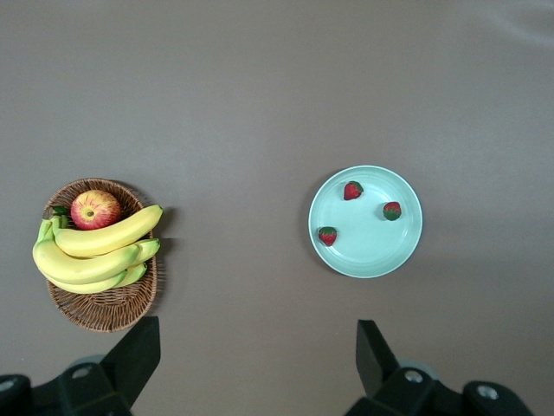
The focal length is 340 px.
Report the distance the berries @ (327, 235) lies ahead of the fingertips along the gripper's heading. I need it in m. About 0.423 m.
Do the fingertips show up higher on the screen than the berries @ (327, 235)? No.
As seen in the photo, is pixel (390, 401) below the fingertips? Yes.
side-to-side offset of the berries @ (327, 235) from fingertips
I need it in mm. Approximately 93 mm right.
